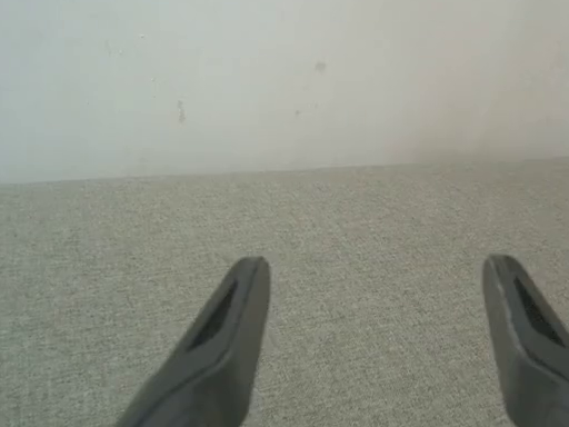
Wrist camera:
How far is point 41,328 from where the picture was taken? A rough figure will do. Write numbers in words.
Two hundred forty-nine millimetres
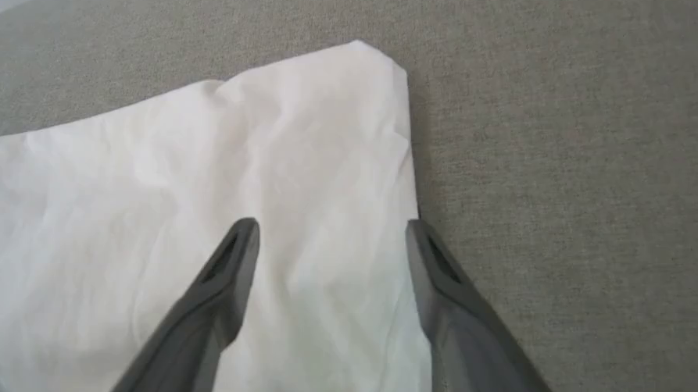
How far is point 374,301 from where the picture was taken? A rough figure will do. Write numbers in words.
One hundred sixty-one millimetres
